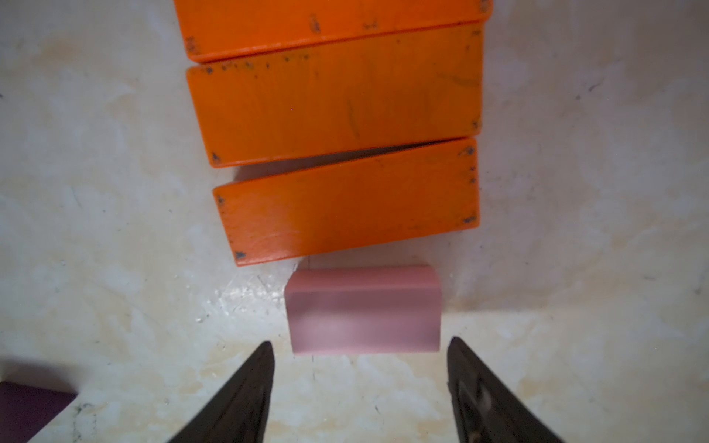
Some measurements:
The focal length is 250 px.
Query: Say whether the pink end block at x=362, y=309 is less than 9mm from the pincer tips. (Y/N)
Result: N
